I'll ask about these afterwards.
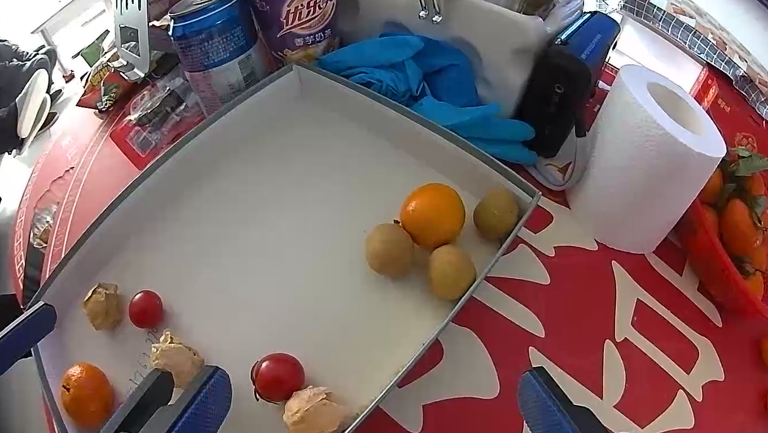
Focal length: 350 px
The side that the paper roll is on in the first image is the right.
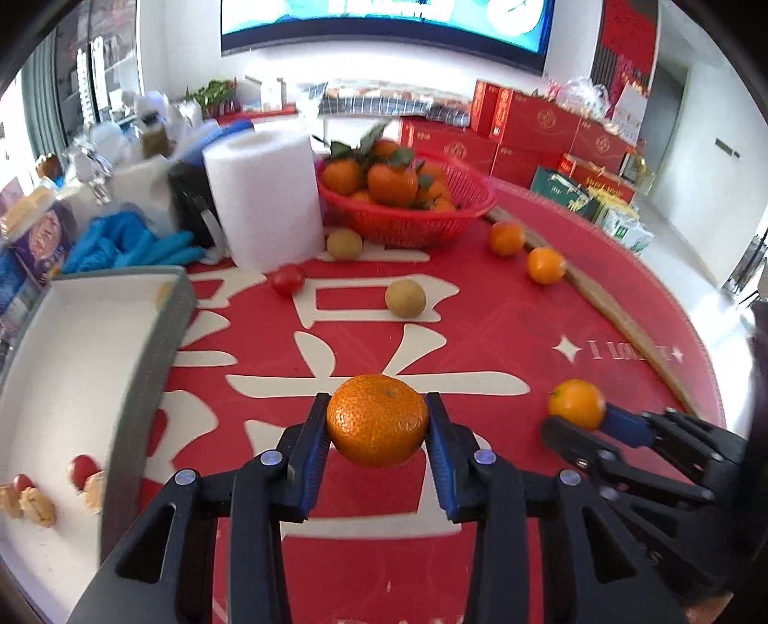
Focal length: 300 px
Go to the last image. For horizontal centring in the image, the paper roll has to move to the right.
